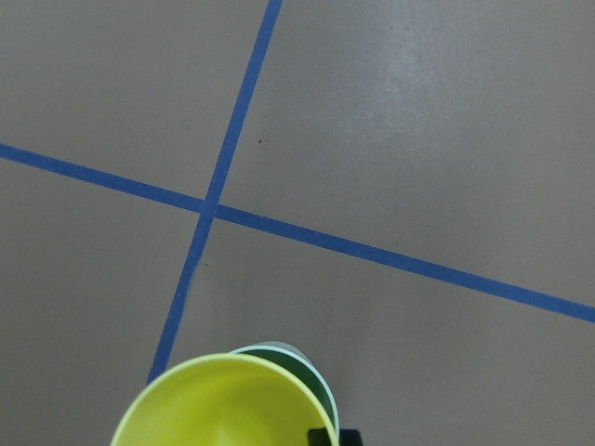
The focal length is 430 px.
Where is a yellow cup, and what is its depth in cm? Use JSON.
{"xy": [221, 399], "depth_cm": 20.5}
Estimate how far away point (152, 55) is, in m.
0.321
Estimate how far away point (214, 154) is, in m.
0.311
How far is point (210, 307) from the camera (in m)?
0.299
